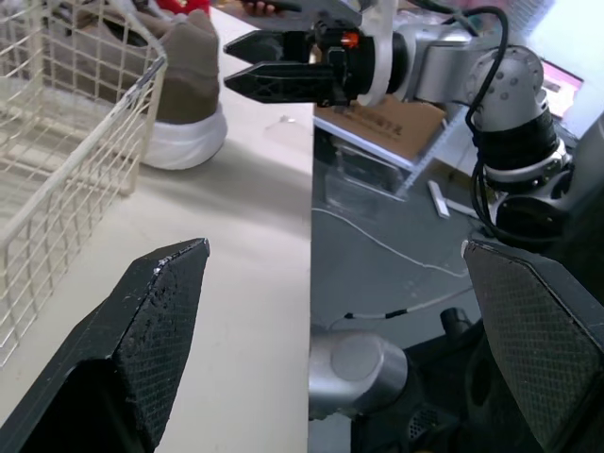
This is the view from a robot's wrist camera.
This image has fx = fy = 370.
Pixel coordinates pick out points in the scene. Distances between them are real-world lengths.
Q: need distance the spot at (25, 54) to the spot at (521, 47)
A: 34.4 cm
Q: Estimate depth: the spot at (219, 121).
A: 30.8 cm
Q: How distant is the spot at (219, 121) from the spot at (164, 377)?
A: 26.8 cm
